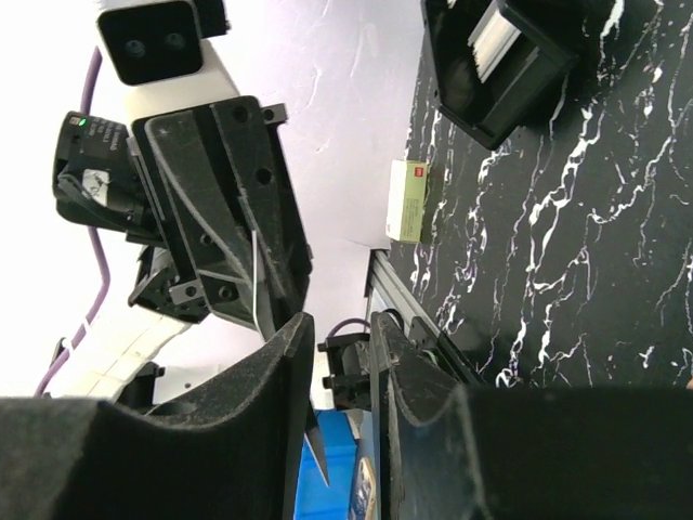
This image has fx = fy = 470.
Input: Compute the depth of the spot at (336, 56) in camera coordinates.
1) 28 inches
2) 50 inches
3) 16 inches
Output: 1)
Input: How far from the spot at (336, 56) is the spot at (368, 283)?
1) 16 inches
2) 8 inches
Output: 1)
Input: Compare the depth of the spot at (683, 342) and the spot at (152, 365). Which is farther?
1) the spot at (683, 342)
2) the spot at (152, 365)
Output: 2)
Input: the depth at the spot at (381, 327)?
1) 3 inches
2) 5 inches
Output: 2)
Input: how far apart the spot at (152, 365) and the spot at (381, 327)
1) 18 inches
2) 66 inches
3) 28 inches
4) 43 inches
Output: 1)
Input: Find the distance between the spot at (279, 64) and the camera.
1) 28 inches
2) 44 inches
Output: 1)
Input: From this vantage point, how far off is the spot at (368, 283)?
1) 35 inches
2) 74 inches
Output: 1)
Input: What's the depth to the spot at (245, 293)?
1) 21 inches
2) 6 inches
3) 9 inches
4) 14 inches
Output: 3)
